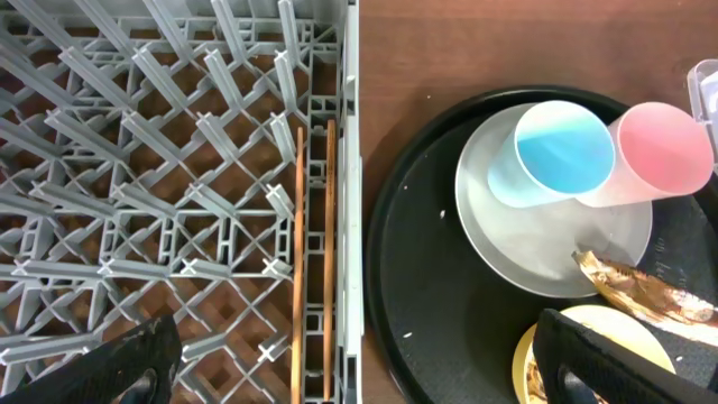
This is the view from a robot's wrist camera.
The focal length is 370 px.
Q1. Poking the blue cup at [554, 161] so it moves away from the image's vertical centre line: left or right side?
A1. left

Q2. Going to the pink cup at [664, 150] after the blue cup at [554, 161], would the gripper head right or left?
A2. right

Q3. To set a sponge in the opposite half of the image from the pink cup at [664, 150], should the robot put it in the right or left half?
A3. left

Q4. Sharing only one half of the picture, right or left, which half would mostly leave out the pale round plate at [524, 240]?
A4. left

